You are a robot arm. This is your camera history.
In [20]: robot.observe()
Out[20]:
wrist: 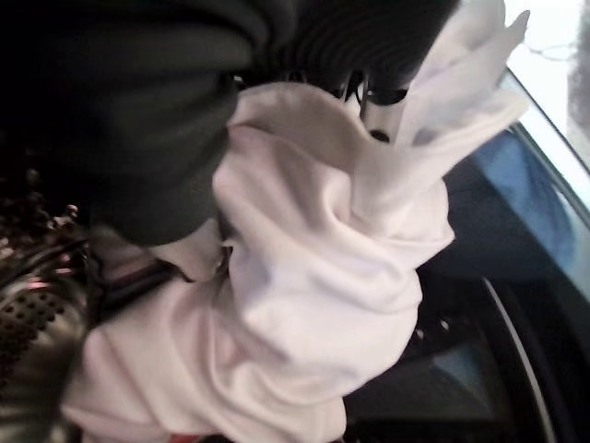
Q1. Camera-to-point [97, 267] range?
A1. 12.0 cm

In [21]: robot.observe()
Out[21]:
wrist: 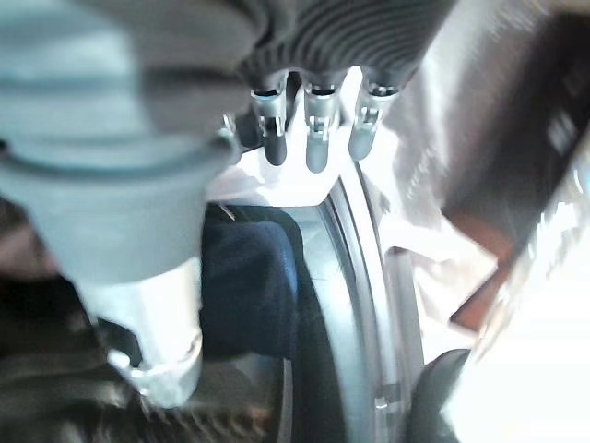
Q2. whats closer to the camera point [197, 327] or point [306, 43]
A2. point [306, 43]

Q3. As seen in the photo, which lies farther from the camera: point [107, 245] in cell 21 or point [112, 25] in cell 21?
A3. point [107, 245] in cell 21

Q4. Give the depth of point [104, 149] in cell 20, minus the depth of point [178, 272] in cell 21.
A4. -2.3 cm

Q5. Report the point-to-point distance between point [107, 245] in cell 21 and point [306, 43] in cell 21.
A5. 6.3 cm

